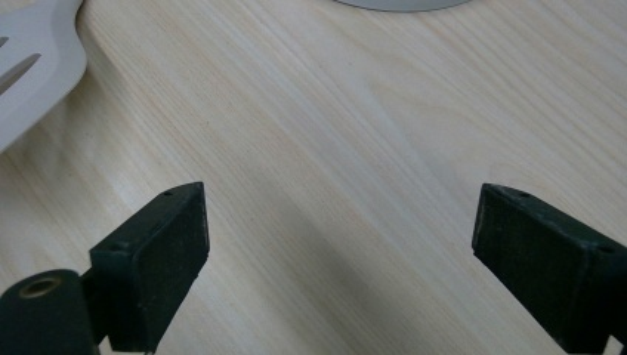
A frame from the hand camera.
Find the depth of the point at (484, 160). Report lengths in m.
=> 0.162 m
From where this photo was taken, how far away is the point at (309, 188) in m?
=> 0.156 m
Estimate the camera's range to the point at (179, 98). Report lengths in m.
=> 0.165 m
If I'm looking through this camera, how far away is the point at (432, 324) in m?
=> 0.143 m
